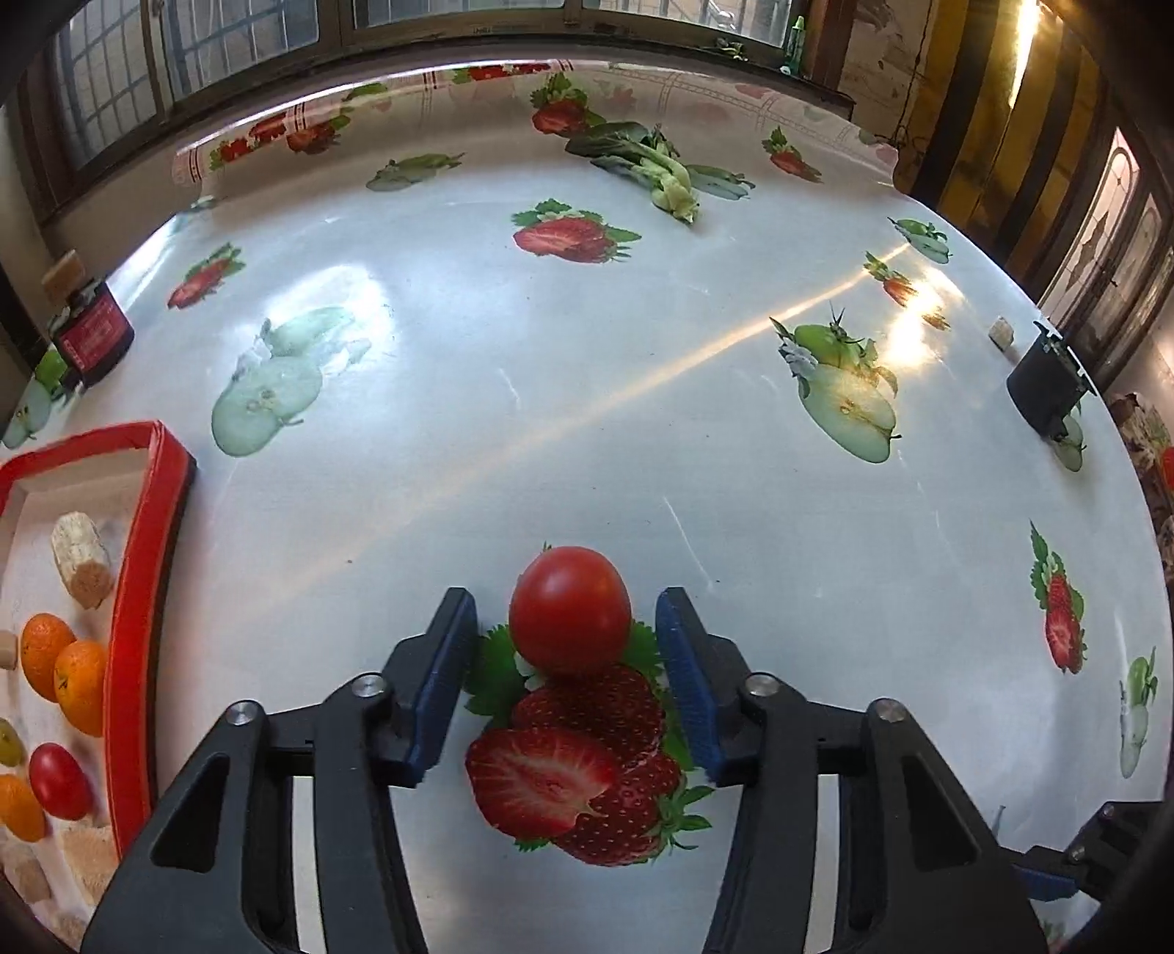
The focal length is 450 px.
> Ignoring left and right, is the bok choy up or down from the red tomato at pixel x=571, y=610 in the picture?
Up.
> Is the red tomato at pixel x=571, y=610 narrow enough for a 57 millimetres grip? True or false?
True.
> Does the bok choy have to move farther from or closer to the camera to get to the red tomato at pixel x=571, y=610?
Closer.
